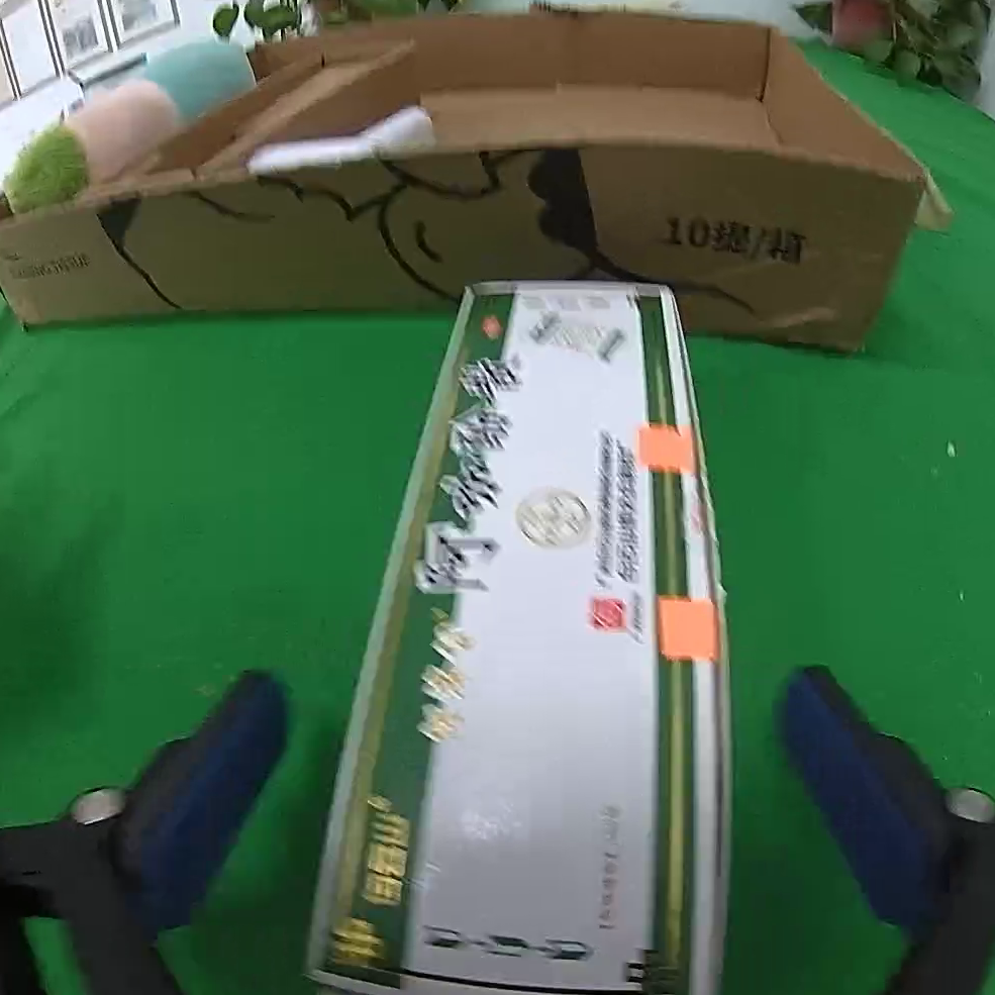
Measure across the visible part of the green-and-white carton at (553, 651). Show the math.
Physical size ≈ 6.1 cm
Opposite edges: (371, 631), (726, 671)
Size in the image = √((726 - 371)² + (671 - 631)²) = 357 px
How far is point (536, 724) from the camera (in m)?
0.092
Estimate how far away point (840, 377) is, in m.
0.195
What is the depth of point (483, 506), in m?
0.120
